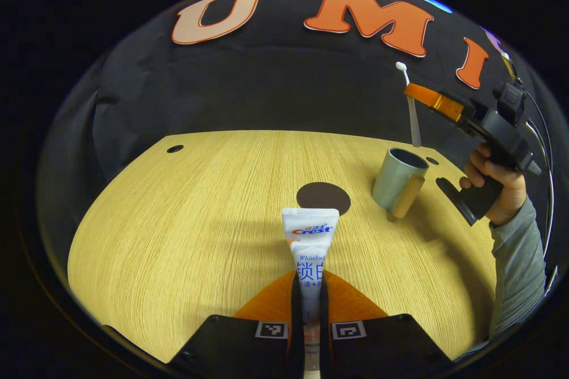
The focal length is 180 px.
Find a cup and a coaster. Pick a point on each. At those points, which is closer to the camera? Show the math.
Cup: at (400, 177), depth ~ 25.8 cm
Coaster: at (323, 198), depth ~ 31.6 cm
Depths: 25.8 < 31.6
Answer: cup
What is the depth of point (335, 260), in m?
0.219
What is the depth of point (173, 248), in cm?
19.2
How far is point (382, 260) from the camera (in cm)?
22.5
